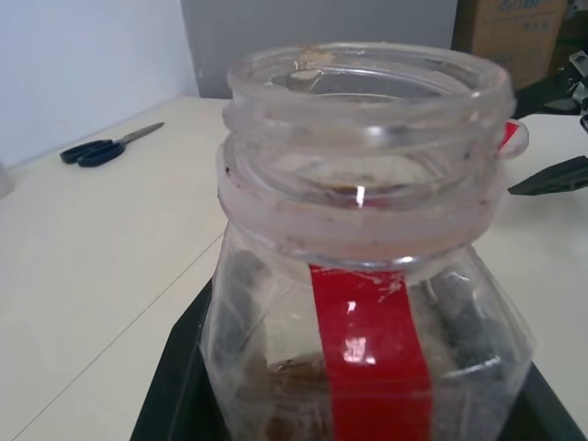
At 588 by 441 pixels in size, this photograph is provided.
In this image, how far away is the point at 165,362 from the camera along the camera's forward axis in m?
0.065

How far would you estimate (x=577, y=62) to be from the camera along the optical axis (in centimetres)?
21.7

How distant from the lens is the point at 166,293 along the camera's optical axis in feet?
0.916

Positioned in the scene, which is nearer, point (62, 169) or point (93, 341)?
point (93, 341)

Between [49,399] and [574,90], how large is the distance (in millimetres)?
375

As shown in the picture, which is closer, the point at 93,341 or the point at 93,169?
the point at 93,341

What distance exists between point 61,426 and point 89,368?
0.036 metres

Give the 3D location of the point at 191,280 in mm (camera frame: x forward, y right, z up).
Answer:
(289, -83, -46)

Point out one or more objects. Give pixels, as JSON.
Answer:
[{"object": "red label strip", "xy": [372, 359]}]

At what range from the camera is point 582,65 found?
8.47 inches

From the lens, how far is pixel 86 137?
62.1cm

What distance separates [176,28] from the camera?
74.0 centimetres

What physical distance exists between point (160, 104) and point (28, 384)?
0.647 metres

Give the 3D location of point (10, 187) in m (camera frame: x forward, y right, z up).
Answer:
(0.450, -0.361, 0.045)

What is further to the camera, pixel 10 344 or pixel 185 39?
pixel 185 39

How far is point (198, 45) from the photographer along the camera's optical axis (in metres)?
0.755

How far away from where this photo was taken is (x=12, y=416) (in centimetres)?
20.7

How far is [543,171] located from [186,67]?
73.4 cm
